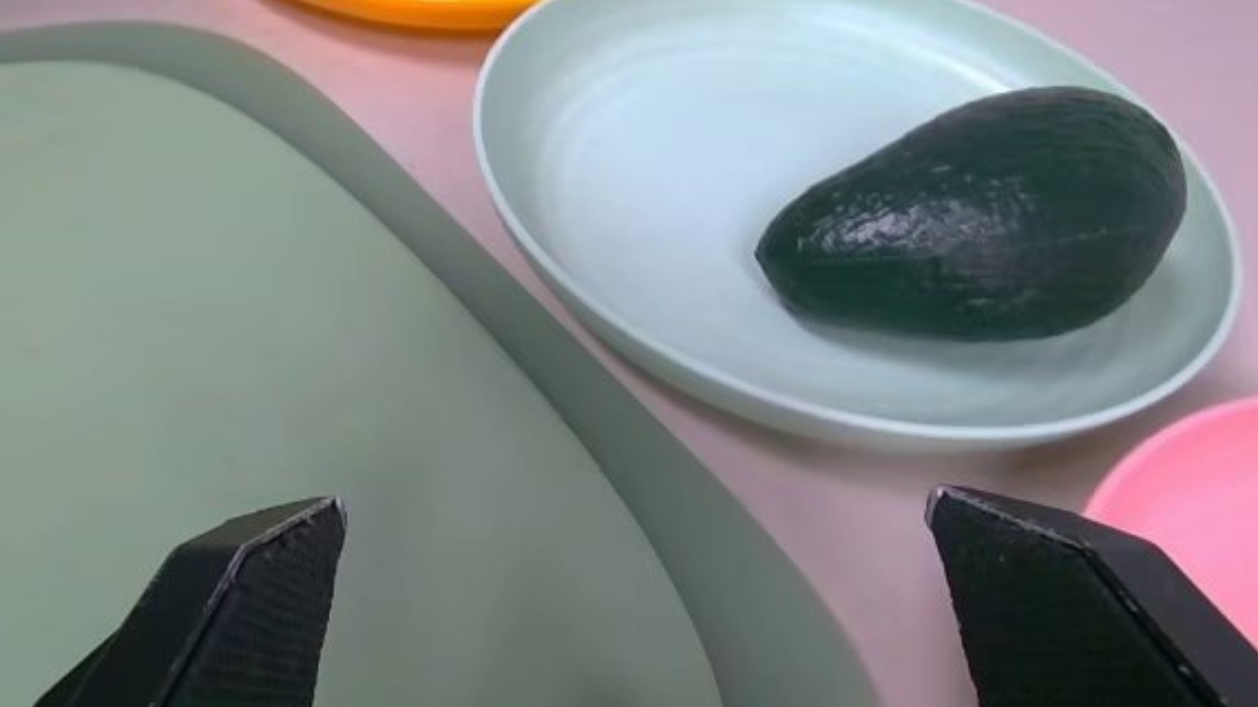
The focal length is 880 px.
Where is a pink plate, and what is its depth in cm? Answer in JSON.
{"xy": [1190, 489], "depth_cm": 17.1}
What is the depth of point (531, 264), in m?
0.196
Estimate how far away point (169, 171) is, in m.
0.220
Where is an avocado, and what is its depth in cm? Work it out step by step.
Pixel: (1022, 213)
Edges: (781, 214), (1181, 214)
Span in pixels = 1181 - 781 = 400 px
True span ≈ 8.8 cm
Distance = focal length × true span / span in pixels = 880 × 8.8 / 400 = 19.4 cm
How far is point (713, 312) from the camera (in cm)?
20.5
